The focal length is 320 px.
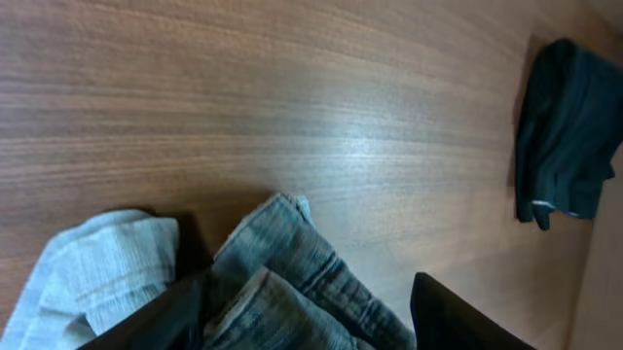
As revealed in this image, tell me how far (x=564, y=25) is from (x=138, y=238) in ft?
1.984

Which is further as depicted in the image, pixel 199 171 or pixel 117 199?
pixel 199 171

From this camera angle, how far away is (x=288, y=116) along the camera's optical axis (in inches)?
8.95

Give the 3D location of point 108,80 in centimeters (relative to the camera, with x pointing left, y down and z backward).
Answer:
(10.6, -5.0, -16.4)

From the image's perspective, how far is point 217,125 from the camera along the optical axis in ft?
0.656

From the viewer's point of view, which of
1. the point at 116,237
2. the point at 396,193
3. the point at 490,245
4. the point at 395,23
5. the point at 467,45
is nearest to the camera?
the point at 116,237

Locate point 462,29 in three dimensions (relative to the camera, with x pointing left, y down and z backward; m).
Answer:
(-0.157, -0.152, -0.325)

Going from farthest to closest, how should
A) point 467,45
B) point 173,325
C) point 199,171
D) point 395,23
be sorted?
point 467,45 > point 395,23 > point 199,171 > point 173,325

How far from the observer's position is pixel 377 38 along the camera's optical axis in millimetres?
262

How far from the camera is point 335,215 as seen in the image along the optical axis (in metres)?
0.268

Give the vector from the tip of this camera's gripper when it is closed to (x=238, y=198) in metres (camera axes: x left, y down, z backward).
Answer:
(0.050, -0.018, -0.121)

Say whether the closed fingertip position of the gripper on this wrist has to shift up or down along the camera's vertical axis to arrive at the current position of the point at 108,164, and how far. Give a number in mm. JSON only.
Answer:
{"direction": "up", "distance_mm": 40}

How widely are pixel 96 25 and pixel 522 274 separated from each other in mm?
643

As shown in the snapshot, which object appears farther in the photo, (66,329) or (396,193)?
(396,193)

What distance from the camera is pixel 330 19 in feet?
0.767

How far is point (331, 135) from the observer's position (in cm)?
25.2

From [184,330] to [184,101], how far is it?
14.2 centimetres

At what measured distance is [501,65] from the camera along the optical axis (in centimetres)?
38.1

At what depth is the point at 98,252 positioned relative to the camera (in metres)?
0.157

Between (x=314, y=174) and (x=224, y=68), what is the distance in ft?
0.334

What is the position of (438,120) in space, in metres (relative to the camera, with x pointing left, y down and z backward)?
(-0.131, -0.058, -0.328)

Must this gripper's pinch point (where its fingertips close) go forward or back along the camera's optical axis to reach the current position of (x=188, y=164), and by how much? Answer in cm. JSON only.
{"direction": "forward", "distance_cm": 9.9}

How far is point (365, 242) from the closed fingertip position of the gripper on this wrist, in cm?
20.8

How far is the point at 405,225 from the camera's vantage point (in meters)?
0.324

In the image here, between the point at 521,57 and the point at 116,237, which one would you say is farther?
the point at 521,57

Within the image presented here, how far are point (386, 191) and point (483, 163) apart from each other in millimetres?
174
